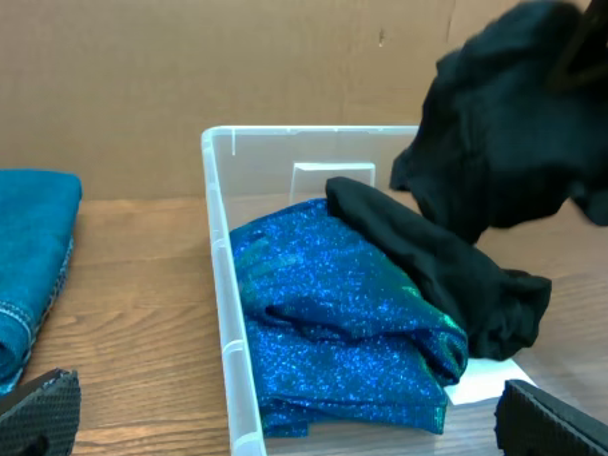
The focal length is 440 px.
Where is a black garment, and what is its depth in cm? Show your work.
Location: (520, 147)
Edges: (446, 56), (598, 224)
Span in pixels = sqrt((598 - 446)**2 + (224 - 56)**2) = 227 px
Real span ~ 15.3 cm
Distance from the camera = focal length * real span / span in pixels = 440 * 15.3 / 227 = 29.7 cm
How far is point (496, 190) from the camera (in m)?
0.290
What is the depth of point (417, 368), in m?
0.279
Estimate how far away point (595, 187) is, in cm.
27.5
